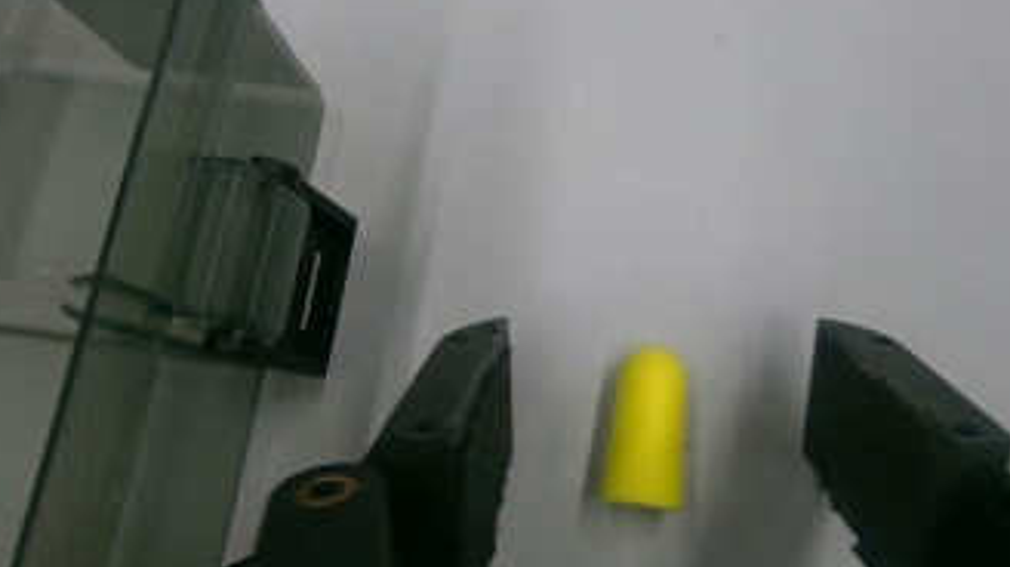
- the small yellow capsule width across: 11 millimetres
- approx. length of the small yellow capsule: 24 millimetres
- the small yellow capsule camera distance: 100 millimetres
